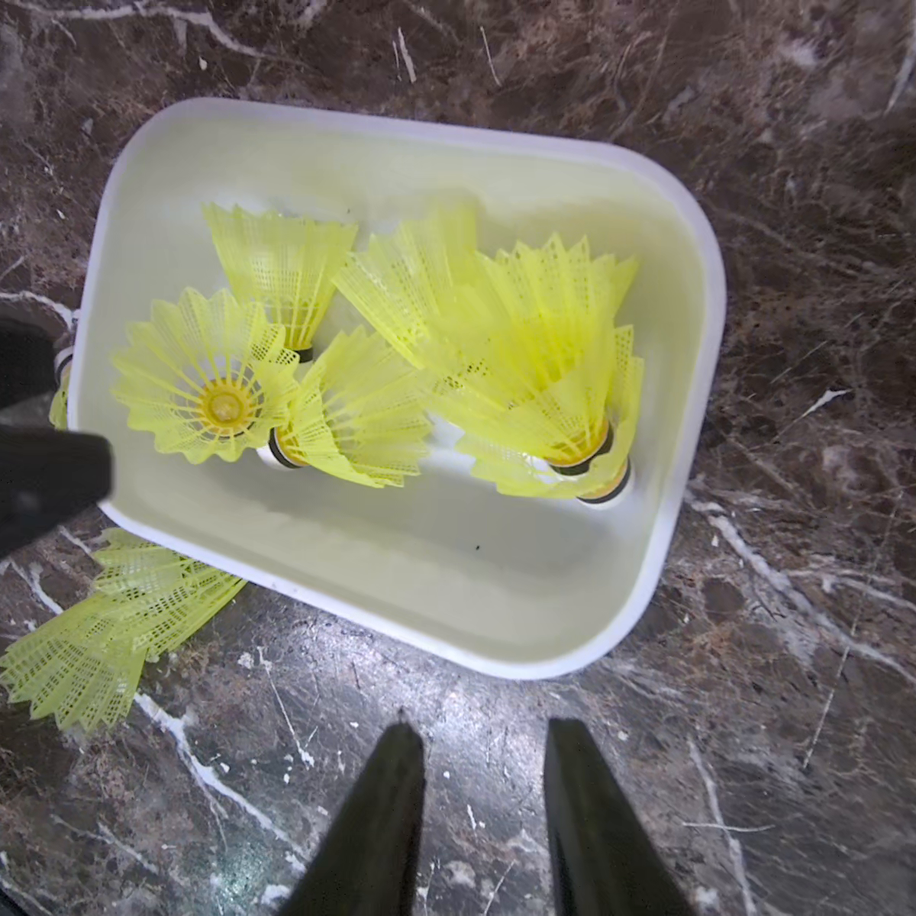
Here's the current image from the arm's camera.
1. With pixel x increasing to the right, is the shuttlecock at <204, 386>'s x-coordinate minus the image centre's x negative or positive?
Negative.
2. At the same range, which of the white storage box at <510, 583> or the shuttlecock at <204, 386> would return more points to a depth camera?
The white storage box.
